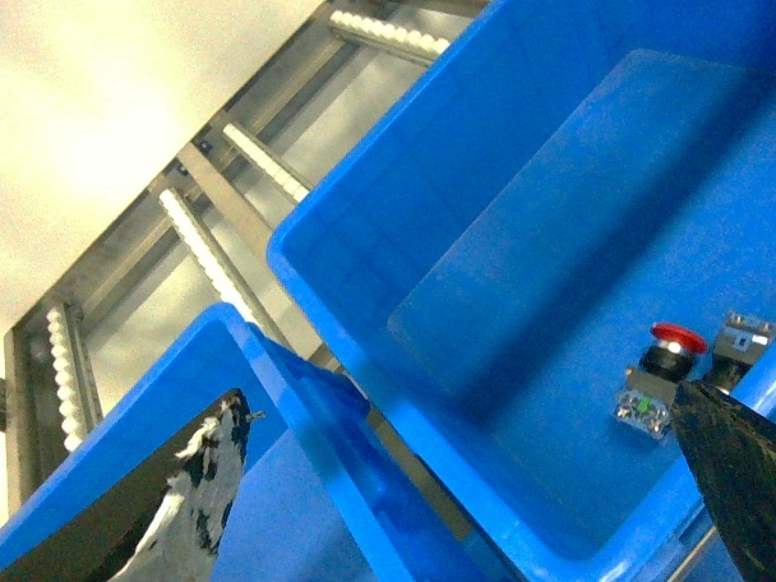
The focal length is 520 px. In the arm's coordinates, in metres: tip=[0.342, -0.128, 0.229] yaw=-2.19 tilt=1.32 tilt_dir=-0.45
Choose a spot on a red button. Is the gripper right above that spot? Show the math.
Red button: at (661, 374)
Going straight down, the gripper lands at: (654, 558)
Offset right in the picture ~ 0.014 m
Offset up in the picture ~ 0.135 m
Picture right, in the arm's axes = (cos(yaw), sin(yaw)) = (cos(-2.19), sin(-2.19)) = (-0.580, -0.814)
Picture up, in the arm's axes = (-sin(yaw), cos(yaw)) = (0.814, -0.580)
Move = offset right * picture right + offset up * picture up = 0.014 * (-0.580, -0.814) + 0.135 * (0.814, -0.580) = (0.102, -0.090) m
Goal = tip + move = (0.342, -0.128) + (0.102, -0.090) = (0.444, -0.218) m
Length of the move = sqrt(0.102**2 + (-0.090)**2) = 0.136 m
Lined up (within 0.02 m)? 0.136 >= 0.02, so no
